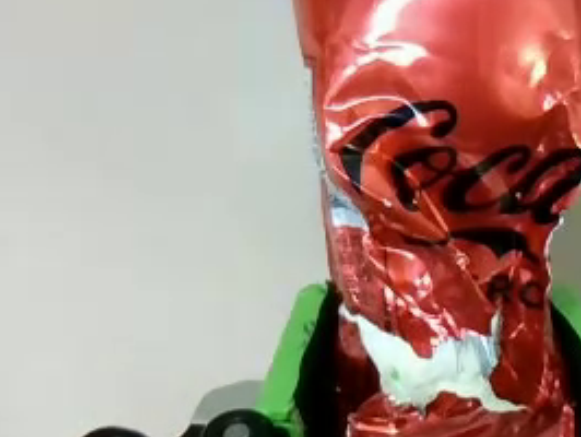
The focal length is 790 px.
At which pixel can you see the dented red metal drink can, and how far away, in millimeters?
(457, 237), 116 millimeters

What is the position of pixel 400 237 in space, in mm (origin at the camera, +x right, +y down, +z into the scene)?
(16, 3, 118)

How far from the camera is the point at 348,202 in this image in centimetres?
11.9

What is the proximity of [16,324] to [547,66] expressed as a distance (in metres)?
0.267

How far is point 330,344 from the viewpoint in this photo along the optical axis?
0.140 m

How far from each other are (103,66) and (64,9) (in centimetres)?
2.4

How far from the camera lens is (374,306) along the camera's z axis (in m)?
0.124

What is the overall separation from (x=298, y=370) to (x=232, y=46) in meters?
0.134

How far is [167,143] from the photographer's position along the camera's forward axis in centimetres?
25.8

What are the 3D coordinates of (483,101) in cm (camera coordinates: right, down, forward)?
(2.6, -1.6, 10.6)

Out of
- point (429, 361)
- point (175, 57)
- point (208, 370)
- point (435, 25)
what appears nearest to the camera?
point (435, 25)

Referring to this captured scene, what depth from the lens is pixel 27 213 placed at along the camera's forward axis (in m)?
0.291

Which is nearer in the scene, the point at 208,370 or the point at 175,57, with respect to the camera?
the point at 175,57

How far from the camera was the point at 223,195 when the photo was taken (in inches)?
10.13

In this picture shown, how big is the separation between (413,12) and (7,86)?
0.209m

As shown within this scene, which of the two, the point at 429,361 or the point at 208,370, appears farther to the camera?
the point at 208,370

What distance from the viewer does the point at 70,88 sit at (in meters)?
0.264

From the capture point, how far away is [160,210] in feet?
0.881
